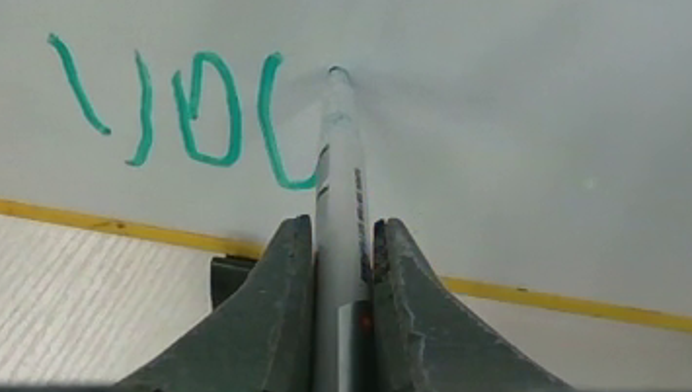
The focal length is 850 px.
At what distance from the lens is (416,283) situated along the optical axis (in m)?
0.109

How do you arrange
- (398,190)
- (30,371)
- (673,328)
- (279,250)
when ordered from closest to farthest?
1. (279,250)
2. (398,190)
3. (673,328)
4. (30,371)

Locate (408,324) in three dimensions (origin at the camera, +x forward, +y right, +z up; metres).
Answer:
(0.096, 0.007, -0.014)

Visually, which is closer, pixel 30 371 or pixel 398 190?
pixel 398 190

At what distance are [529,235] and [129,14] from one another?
119 mm

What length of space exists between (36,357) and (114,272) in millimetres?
36

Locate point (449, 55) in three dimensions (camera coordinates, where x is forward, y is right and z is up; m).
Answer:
(0.193, 0.024, 0.033)

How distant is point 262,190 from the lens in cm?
23.6

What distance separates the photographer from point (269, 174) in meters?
0.231

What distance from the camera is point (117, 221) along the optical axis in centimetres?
25.6

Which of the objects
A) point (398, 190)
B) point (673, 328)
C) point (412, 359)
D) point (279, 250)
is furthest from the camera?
point (673, 328)

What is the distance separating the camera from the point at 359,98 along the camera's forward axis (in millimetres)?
207

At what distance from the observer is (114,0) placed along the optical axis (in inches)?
7.81

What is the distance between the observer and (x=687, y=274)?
23.2cm

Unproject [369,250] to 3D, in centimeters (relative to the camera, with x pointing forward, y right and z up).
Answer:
(13.6, 0.4, -0.9)

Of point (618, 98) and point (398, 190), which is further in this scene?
point (398, 190)

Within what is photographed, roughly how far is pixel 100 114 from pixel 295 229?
0.111 meters

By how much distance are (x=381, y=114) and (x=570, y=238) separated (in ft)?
0.211

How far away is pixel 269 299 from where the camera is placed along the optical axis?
104mm

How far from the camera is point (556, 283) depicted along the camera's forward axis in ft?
0.798

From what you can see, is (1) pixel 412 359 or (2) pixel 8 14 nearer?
(1) pixel 412 359

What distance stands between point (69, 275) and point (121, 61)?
9.3 cm
